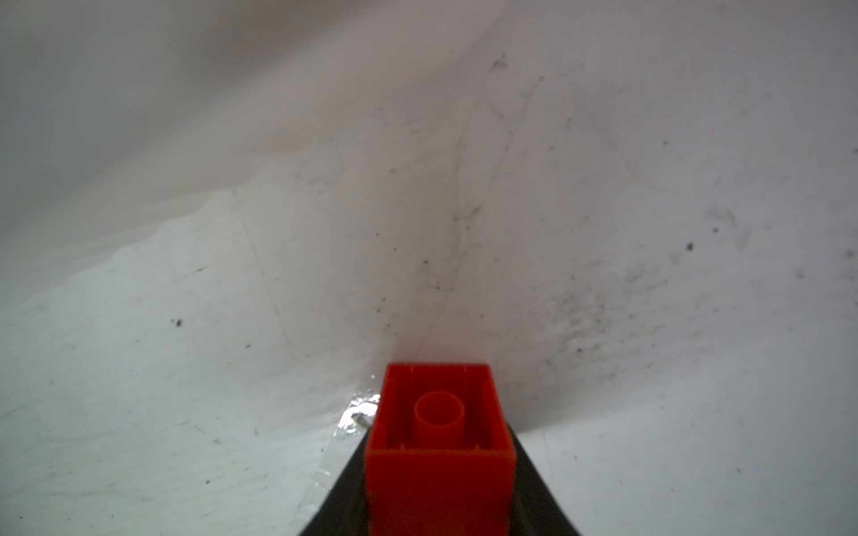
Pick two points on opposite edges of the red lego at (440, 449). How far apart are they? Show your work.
Actual size ≈ 3.3 cm
Opposite edges: (365, 449), (515, 449)
Apparent size = 515 − 365 = 150 px
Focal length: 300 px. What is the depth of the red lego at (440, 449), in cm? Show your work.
Distance = focal length × actual size / apparent size = 300 × 3.3 / 150 = 6.6 cm
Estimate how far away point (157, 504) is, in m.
0.111
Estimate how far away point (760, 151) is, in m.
0.073
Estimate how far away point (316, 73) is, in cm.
7.1
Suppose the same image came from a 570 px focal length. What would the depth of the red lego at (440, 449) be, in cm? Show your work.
Distance = focal length × actual size / apparent size = 570 × 3.3 / 150 = 12.5 cm
